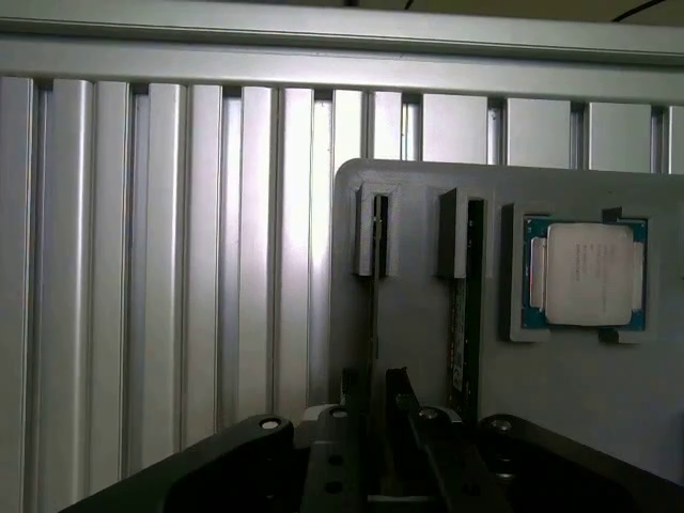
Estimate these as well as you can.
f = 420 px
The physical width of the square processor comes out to 2.0 inches.
